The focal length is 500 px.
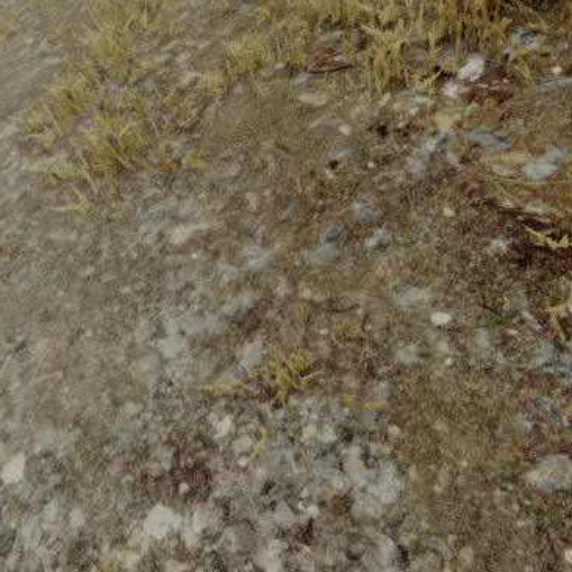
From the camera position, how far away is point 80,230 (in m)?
1.79

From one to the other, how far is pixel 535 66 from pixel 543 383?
1045 mm

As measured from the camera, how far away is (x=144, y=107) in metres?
2.08

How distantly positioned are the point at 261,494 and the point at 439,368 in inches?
18.6

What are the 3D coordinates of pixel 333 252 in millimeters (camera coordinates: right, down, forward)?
(128, -95, 1386)

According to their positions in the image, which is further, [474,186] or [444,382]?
[474,186]

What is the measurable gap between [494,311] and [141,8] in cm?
267

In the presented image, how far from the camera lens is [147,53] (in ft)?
8.00

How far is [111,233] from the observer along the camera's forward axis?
5.65 ft

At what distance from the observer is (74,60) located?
8.77 ft

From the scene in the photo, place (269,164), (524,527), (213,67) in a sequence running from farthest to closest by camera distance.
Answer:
(213,67) → (269,164) → (524,527)

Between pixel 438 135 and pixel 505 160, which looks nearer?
pixel 505 160

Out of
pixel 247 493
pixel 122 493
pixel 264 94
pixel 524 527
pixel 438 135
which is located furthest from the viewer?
pixel 264 94

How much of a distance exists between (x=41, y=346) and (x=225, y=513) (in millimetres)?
825

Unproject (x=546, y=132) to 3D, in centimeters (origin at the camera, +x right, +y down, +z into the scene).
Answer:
(71, -43, 140)

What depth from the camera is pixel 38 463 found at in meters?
1.28

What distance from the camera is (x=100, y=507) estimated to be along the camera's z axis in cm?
117

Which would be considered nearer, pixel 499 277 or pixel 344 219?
pixel 499 277

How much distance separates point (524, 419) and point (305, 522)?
0.48 meters

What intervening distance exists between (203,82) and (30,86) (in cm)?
121

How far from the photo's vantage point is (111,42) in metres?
2.40

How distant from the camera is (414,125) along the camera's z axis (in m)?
1.57

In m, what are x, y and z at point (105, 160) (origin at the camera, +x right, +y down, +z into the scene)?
(-0.69, -0.48, 1.86)
